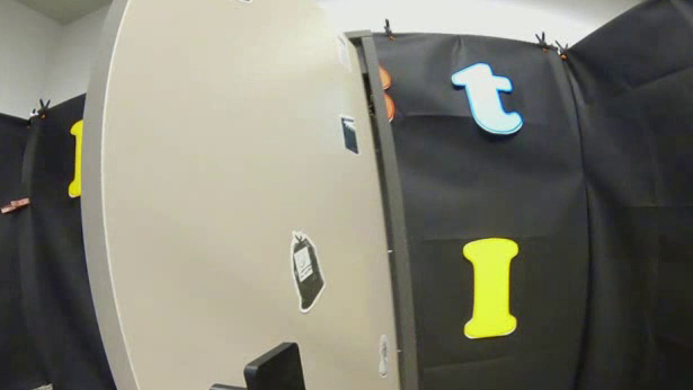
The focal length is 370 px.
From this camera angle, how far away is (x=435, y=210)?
39.12 inches

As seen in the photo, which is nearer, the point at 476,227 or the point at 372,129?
the point at 372,129

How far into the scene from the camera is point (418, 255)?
97.9cm

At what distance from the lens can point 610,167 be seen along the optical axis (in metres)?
0.867

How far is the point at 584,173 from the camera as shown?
3.176 ft

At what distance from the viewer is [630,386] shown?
2.177 ft

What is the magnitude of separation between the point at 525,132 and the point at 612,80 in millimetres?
350

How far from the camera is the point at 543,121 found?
39.53 inches

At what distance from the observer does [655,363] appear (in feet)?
1.979

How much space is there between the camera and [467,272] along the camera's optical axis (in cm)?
96.0

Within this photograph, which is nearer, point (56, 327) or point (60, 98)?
point (56, 327)

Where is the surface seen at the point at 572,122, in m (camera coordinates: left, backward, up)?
(-0.693, -0.996, 0.310)

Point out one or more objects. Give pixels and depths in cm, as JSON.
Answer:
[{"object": "cabinet", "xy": [399, 260], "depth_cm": 41.9}]

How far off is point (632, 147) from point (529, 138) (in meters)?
0.317

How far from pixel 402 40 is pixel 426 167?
505mm

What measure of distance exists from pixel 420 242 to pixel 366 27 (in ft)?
2.688

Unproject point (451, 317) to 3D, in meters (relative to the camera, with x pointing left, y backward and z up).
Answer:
(-0.296, -0.945, -0.378)

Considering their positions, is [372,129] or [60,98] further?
[60,98]
